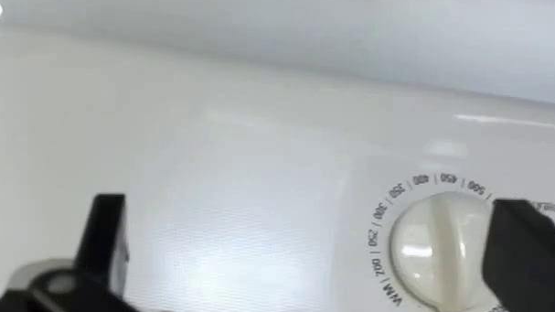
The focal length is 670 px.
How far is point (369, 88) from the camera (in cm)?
32.4
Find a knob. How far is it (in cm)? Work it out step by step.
Position in the image: (440, 249)
Edges: (431, 307), (443, 193)
Size in the image = √((443 - 431)² + (307 - 193)²) = 115 px
Physical size ≈ 5.0 cm
Distance from the camera = focal length × physical size / size in the image = 670 × 5.0 / 115 = 29.1 cm
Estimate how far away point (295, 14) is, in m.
0.424
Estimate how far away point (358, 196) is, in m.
0.308
